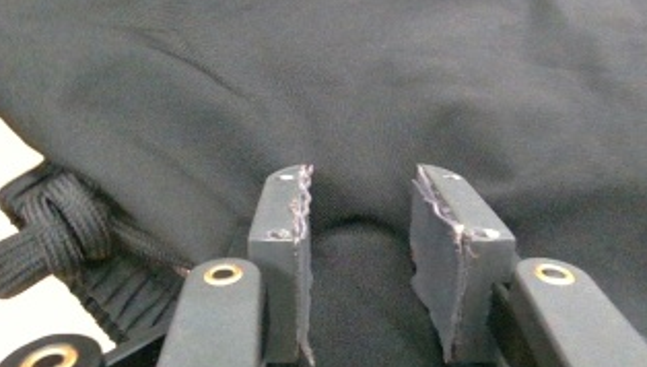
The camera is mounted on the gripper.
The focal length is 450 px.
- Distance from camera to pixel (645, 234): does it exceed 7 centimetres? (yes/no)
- yes
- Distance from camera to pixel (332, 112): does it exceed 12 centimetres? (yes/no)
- yes
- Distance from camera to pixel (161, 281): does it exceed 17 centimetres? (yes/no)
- no
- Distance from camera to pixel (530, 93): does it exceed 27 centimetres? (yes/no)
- no
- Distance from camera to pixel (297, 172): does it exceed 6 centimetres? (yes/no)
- yes
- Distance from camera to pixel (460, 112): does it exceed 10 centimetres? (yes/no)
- yes
